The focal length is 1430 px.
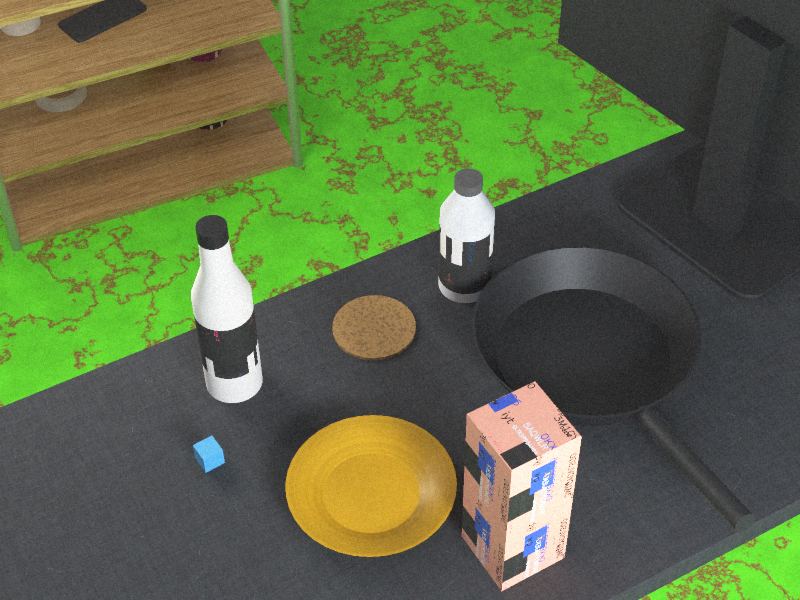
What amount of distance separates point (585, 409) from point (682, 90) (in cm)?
39.5

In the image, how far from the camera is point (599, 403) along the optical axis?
1490mm

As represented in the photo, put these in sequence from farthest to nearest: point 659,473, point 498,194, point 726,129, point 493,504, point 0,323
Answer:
1. point 498,194
2. point 0,323
3. point 726,129
4. point 659,473
5. point 493,504

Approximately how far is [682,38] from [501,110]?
1361 millimetres

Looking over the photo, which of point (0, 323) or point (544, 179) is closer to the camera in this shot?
point (0, 323)

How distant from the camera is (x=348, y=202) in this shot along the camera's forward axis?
9.021 feet

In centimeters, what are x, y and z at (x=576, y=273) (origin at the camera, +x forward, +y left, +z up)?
(159.3, -19.6, 2.9)

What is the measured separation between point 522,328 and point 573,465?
32.8cm

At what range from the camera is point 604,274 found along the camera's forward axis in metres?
1.589

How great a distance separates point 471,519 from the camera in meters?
1.341

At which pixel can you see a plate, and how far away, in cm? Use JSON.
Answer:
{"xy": [371, 486], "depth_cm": 142.2}

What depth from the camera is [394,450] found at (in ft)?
4.749

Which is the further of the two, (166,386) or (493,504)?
(166,386)

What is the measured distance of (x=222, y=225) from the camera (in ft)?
4.424

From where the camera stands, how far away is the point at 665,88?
1639 mm

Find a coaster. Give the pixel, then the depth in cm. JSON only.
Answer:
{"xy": [374, 327], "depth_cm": 156.3}

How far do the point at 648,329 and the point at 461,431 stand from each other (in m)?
0.246

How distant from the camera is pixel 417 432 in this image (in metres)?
1.449

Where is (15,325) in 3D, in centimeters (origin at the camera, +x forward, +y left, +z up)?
(254.5, 68.3, -4.5)
